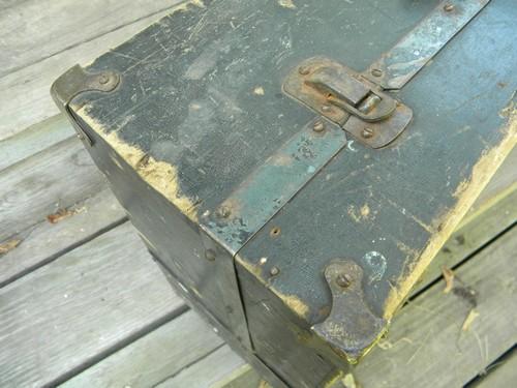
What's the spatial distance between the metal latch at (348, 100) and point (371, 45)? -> 57 mm.
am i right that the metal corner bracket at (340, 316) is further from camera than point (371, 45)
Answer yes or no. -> No.
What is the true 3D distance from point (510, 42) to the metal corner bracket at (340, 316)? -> 219 mm.
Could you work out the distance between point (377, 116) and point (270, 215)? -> 90 mm.
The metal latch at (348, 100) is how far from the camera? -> 422 mm.
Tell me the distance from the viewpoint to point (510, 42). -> 454 mm.
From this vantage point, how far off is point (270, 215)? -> 397 mm.
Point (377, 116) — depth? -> 420 mm.
